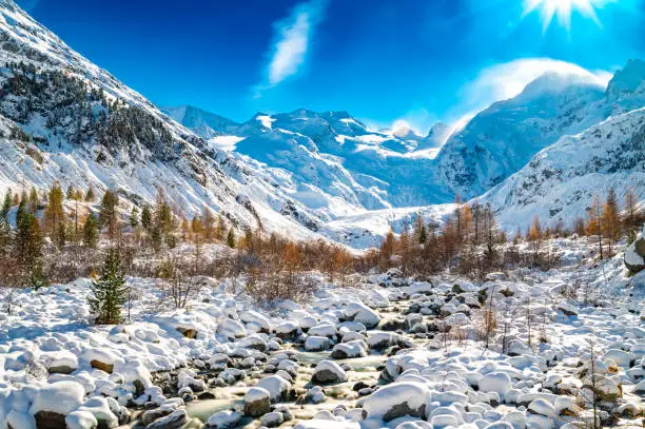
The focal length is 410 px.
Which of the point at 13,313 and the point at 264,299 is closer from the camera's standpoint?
the point at 13,313

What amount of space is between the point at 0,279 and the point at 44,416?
14.5 metres

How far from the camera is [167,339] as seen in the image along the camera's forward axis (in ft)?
50.8

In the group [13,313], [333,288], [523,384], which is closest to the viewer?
[523,384]

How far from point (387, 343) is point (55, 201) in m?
66.8

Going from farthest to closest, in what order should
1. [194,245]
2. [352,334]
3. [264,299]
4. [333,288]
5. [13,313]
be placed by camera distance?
[194,245], [333,288], [264,299], [352,334], [13,313]

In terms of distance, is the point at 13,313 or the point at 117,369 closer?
the point at 117,369

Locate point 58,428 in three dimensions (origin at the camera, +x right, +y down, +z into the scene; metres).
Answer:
(-5.71, 4.63, 8.92)

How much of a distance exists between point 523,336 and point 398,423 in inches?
355

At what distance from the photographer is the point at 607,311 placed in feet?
66.4

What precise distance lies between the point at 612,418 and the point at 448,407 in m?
3.46

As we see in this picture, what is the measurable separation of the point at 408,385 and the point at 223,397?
17.3ft

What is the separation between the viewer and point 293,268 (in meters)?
33.8

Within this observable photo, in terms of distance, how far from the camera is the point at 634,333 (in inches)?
611

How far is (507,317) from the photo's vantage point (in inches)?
764

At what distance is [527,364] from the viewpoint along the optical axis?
42.6 ft

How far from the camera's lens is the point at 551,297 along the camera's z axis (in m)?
23.3

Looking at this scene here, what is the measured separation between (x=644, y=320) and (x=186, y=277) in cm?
2626

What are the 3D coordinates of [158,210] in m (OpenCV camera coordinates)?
(-29.76, -0.77, 74.88)

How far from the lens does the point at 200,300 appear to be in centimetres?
2228

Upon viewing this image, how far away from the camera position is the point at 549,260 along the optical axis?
40125 mm

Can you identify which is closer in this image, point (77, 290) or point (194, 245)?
point (77, 290)

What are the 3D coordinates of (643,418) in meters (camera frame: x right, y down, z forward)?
(6.80, 4.33, 8.73)
